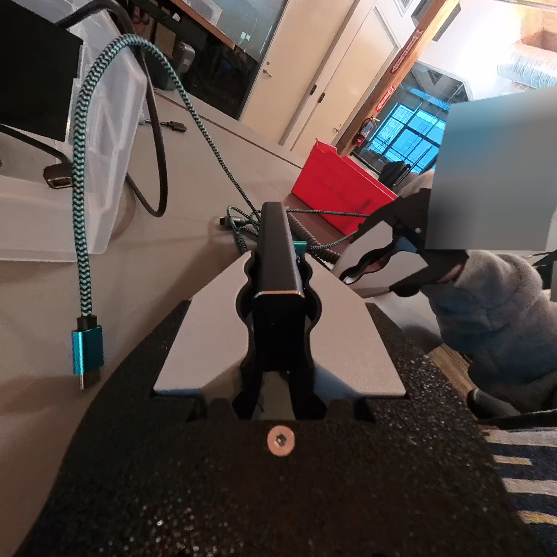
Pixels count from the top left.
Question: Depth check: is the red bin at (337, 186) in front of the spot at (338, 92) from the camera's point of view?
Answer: yes

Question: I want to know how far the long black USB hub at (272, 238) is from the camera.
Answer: around 149 mm

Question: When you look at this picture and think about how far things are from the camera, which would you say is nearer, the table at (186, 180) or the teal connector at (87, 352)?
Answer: the teal connector

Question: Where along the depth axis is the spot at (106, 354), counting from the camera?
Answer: around 111 mm

